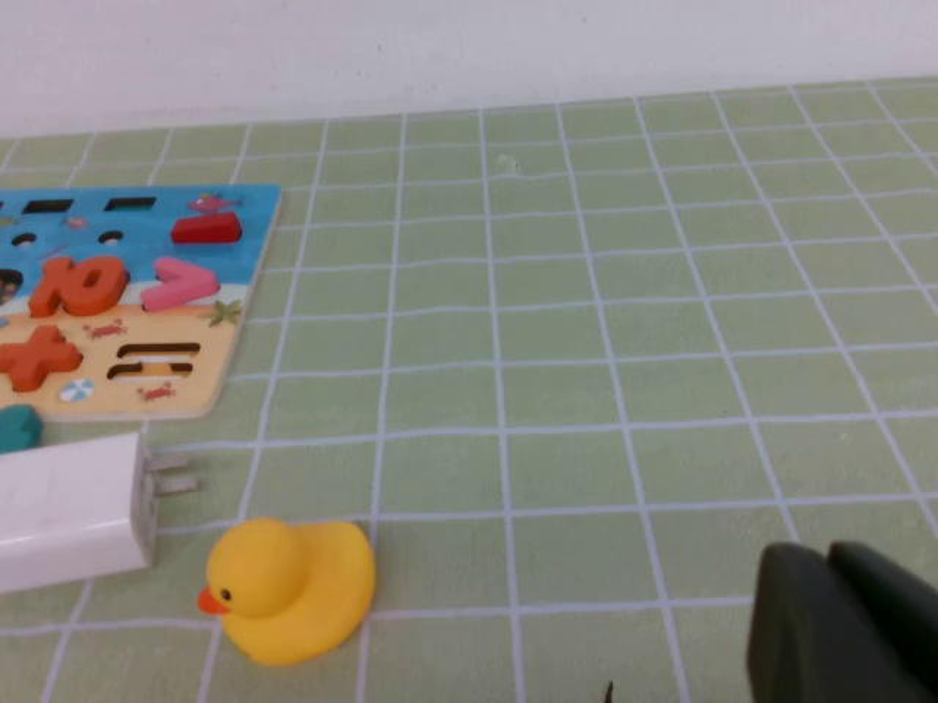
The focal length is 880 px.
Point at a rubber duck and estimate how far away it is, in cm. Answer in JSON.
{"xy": [290, 590], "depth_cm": 24.3}
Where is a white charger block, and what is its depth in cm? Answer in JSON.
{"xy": [72, 510], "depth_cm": 26.6}
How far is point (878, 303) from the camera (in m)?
0.354
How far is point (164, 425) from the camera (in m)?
0.322
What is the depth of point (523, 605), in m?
0.262
